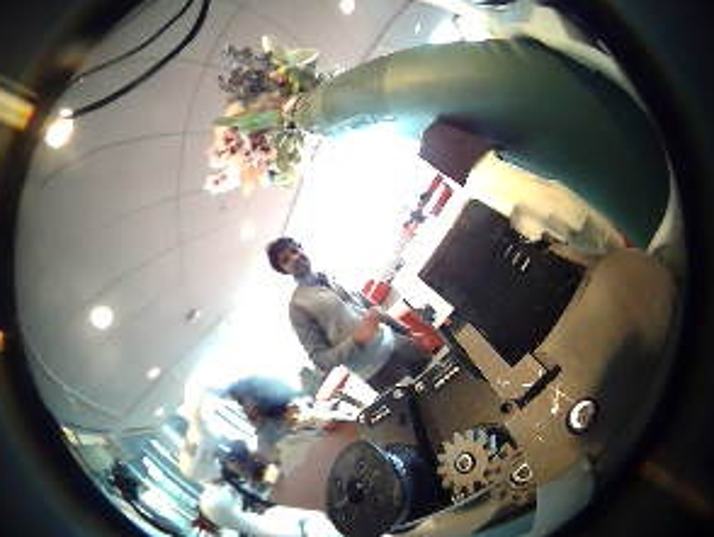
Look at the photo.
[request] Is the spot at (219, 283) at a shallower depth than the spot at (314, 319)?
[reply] no
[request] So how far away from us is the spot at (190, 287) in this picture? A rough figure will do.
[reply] 1.8 metres
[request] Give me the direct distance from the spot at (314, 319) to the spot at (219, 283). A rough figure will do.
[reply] 2.4 metres
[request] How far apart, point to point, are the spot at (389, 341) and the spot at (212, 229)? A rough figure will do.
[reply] 2.1 metres
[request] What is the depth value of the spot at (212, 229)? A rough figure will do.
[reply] 1.7 metres
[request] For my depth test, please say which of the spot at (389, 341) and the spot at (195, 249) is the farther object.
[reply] the spot at (195, 249)
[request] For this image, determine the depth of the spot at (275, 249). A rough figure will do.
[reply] 0.9 metres
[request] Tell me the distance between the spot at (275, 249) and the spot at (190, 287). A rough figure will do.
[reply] 1.9 metres
